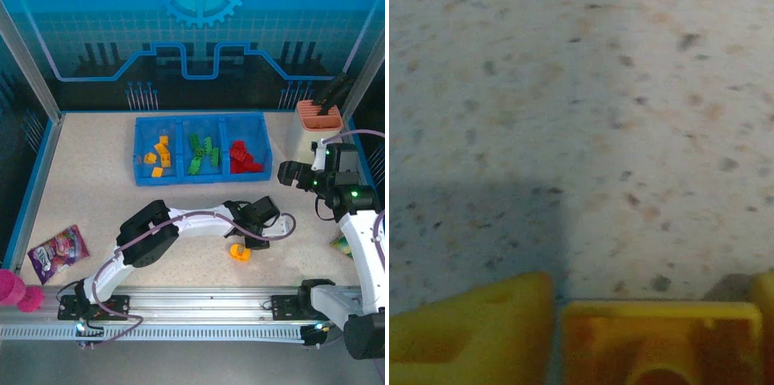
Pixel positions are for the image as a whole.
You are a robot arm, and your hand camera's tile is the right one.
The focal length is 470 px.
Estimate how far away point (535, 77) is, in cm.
10.2
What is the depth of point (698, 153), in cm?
9.6
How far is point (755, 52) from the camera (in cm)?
9.5
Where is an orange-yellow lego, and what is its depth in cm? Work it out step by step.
Location: (662, 338)
Edge pixels: (564, 359), (758, 359)
Size in pixels = 758 - 564 = 194 px
Actual size ≈ 3.4 cm
Depth = focal length × actual size / size in pixels = 470 × 3.4 / 194 = 8.2 cm
